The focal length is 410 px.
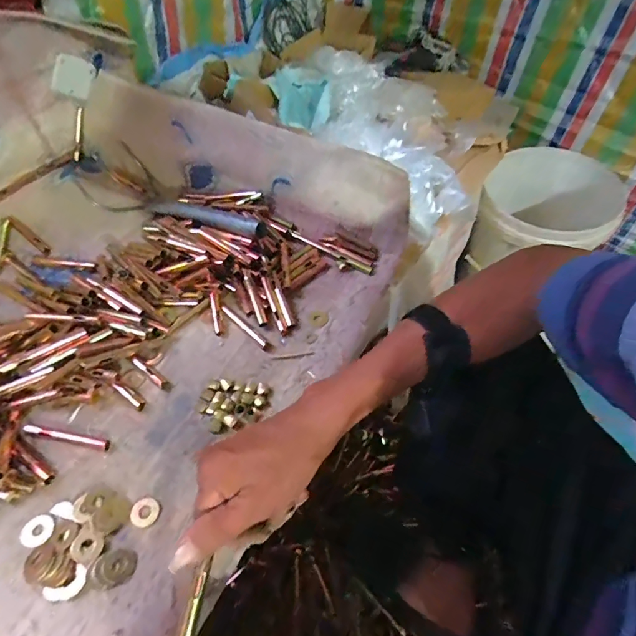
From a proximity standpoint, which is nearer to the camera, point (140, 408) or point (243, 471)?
point (243, 471)

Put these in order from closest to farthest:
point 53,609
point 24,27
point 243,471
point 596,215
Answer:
point 243,471 → point 53,609 → point 24,27 → point 596,215

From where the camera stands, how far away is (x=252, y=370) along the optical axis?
1.537 ft

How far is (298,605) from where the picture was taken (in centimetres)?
61.6

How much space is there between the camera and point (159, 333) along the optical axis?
0.484 m

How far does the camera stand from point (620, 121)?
0.967m

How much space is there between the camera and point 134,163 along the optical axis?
694mm

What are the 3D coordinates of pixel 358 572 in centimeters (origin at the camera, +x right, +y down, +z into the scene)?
(6.4, 40.6, 64.7)

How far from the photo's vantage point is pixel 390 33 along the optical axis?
4.238 ft

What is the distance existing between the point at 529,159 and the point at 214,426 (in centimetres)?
101.3

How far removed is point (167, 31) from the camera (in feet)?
2.584

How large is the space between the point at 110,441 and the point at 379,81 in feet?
2.502

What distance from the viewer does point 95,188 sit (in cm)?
68.7

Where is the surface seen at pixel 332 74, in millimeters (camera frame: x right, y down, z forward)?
(28, -486, 812)

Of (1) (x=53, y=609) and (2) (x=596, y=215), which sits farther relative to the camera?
(2) (x=596, y=215)

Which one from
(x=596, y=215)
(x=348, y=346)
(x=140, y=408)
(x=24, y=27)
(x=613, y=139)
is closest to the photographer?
(x=140, y=408)

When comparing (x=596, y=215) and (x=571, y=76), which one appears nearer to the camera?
(x=571, y=76)

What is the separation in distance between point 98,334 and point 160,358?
0.230ft

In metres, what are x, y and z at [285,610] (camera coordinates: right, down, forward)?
(-0.049, 0.442, 0.613)

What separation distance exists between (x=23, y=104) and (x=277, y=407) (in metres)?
0.600

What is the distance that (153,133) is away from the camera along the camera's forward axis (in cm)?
64.6

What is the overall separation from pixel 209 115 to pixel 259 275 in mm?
268

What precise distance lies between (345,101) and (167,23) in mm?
371
